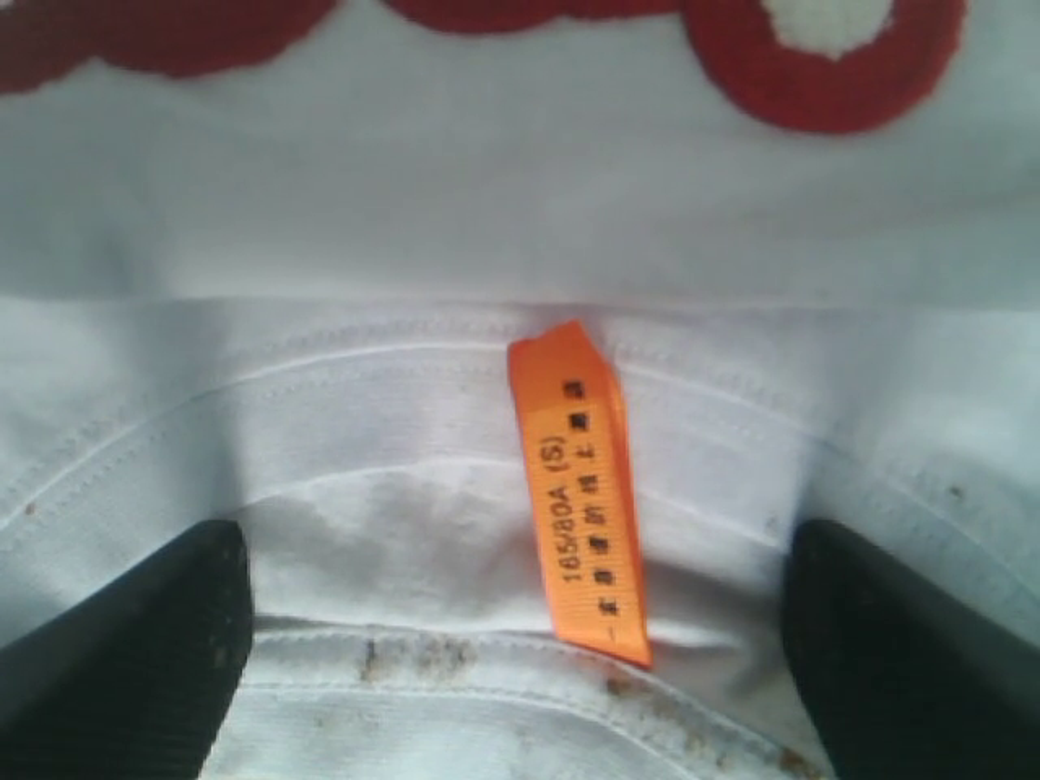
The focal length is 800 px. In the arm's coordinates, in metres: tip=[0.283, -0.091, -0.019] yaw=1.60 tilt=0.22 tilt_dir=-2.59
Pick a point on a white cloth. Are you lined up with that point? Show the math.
White cloth: pixel (348, 429)
Where the gripper would land: (515, 570)
Offset right in the picture ≈ -0.024 m
Offset up in the picture ≈ 0.022 m
Picture right, in the arm's axes = (cos(yaw), sin(yaw)) = (cos(1.60), sin(1.60)) = (-0.029, 1.000)
Picture up, in the arm's axes = (-sin(yaw), cos(yaw)) = (-1.000, -0.029)
Move = offset right × picture right + offset up × picture up = -0.024 × (-0.029, 1.000) + 0.022 × (-1.000, -0.029) = (-0.021, -0.025) m
Goal = tip + move = (0.283, -0.091) + (-0.021, -0.025) = (0.262, -0.116) m
Distance to move = √((-0.021)² + (-0.025)²) = 0.033 m
Lined up (within 0.02 m)? 0.033 ≥ 0.02, so no
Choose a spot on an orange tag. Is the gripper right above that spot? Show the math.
Orange tag: pixel (569, 398)
Where the gripper would land: (515, 570)
Offset right in the picture ≈ 0.008 m
Offset up in the picture ≈ 0.030 m
Picture right, in the arm's axes = (cos(yaw), sin(yaw)) = (cos(1.60), sin(1.60)) = (-0.029, 1.000)
Picture up, in the arm's axes = (-sin(yaw), cos(yaw)) = (-1.000, -0.029)
Move = offset right × picture right + offset up × picture up = 0.008 × (-0.029, 1.000) + 0.030 × (-1.000, -0.029) = (-0.030, 0.007) m
Goal = tip + move = (0.283, -0.091) + (-0.030, 0.007) = (0.253, -0.084) m
Distance to move = √((-0.030)² + 0.007²) = 0.031 m
Lined up (within 0.02 m)? 0.031 ≥ 0.02, so no
